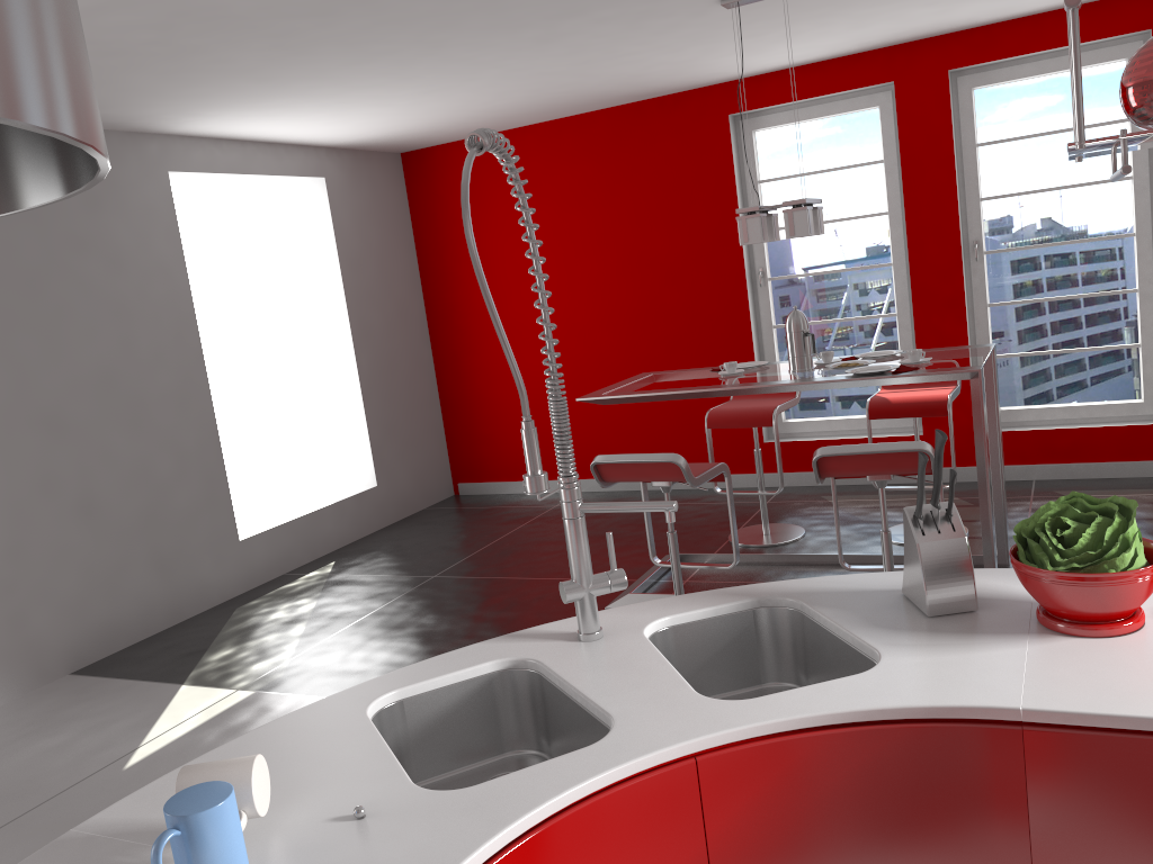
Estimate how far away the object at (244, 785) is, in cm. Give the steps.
Opposite edges: (175, 788), (270, 788)
Physical size ≈ 12.4 cm
Size in pixels = 270 - 175 = 95 px
Focal length ≈ 1000 px
Depth = focal length * physical size / size in pixels = 1000 * 12.4 / 95 = 130.5 cm
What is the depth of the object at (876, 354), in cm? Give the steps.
Opposite edges: (856, 356), (901, 353)
Physical size ≈ 20.7 cm
Size in pixels = sqrt((901 - 856)^2 + (356 - 353)^2) = 45 px
Depth = focal length * physical size / size in pixels = 1000 * 20.7 / 45 = 460.0 cm
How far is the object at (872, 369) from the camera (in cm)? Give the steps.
Opposite edges: (850, 371), (900, 365)
Physical size ≈ 20.2 cm
Size in pixels = sqrt((900 - 850)^2 + (371 - 365)^2) = 50 px
Depth = focal length * physical size / size in pixels = 1000 * 20.2 / 50 = 404.0 cm
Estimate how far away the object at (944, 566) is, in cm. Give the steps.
Opposite edges: (930, 502), (943, 614)
Physical size ≈ 20.2 cm
Size in pixels = sqrt((943 - 930)^2 + (614 - 502)^2) = 113 px
Depth = focal length * physical size / size in pixels = 1000 * 20.2 / 113 = 178.8 cm
